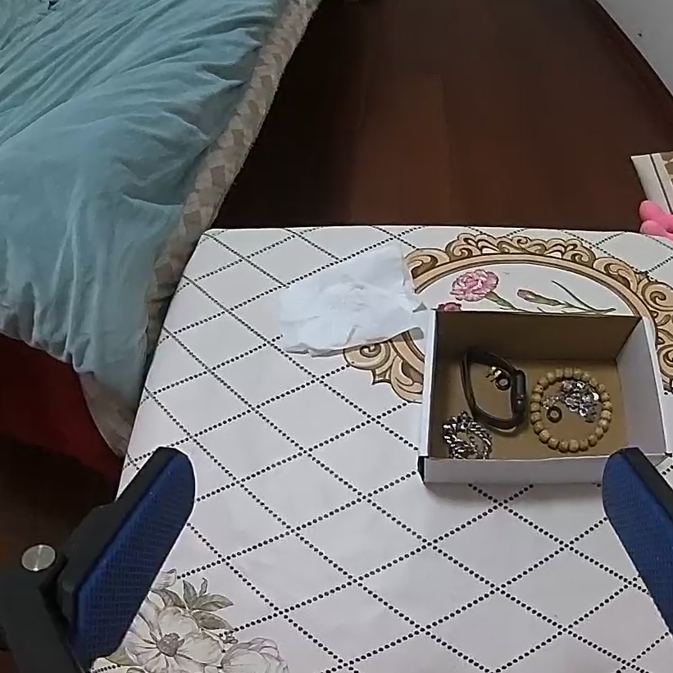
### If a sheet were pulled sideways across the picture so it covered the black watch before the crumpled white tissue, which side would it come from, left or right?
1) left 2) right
2)

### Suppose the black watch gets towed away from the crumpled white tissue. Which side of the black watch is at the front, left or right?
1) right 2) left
1)

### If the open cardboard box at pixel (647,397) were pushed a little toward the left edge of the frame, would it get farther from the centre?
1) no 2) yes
1)

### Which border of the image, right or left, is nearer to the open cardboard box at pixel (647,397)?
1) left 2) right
2)

